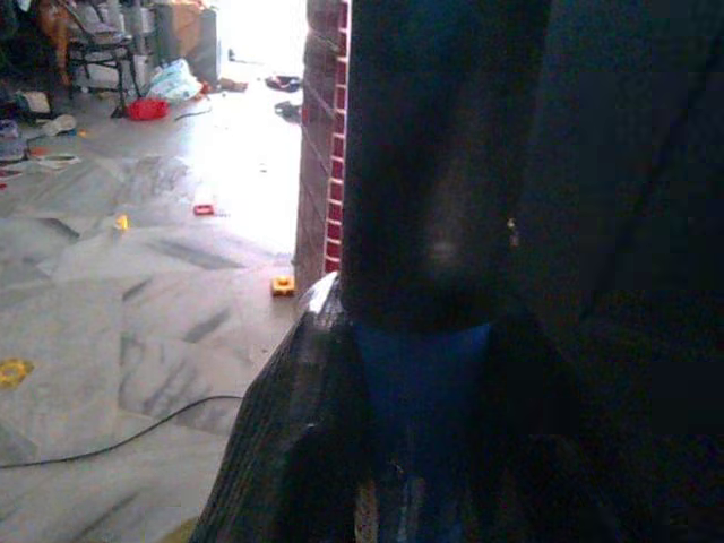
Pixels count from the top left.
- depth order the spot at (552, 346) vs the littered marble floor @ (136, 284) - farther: The littered marble floor @ (136, 284).
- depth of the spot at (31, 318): 90.2 centimeters.
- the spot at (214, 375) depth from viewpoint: 83.6 centimeters.
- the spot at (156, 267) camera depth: 106.1 centimeters.
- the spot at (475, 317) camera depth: 6.3 centimeters.
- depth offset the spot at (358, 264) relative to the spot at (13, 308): -85.4 centimeters.
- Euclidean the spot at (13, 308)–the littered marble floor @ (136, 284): 22.7 centimeters.
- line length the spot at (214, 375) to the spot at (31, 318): 40.3 centimeters.
